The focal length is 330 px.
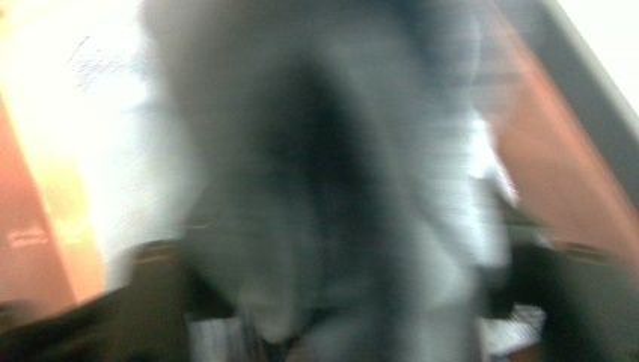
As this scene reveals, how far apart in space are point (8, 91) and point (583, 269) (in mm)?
237

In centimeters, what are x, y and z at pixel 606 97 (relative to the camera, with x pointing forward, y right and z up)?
(17.4, 15.3, 4.5)

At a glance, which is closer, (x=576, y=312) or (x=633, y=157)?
(x=576, y=312)

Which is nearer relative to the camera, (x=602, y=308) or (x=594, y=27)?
(x=602, y=308)

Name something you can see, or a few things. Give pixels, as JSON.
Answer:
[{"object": "cloth", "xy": [332, 187]}]

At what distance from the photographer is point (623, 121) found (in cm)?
17.1

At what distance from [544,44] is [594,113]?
0.150 ft

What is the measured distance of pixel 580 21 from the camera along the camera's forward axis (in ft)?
0.60

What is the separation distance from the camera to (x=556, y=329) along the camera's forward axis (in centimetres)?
6.2

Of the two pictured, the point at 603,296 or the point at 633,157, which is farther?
the point at 633,157

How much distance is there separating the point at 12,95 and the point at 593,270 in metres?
0.24

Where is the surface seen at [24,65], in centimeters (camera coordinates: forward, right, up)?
(16.4, -14.9, 5.8)

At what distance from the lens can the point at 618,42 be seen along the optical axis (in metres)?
0.18

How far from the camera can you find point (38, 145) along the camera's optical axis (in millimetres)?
159

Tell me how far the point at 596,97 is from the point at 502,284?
0.528 feet

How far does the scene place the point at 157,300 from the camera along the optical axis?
2.47 inches

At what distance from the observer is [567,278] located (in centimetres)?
6.4

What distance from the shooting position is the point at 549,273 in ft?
0.22
